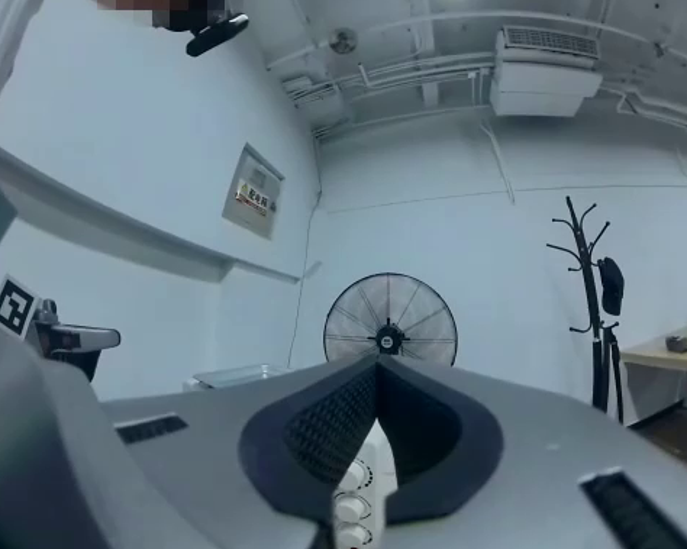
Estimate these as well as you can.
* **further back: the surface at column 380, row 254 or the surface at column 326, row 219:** the surface at column 326, row 219
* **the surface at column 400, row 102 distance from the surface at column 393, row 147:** 0.5 m
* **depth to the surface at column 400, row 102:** 1.8 m
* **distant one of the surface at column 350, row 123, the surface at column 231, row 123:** the surface at column 350, row 123
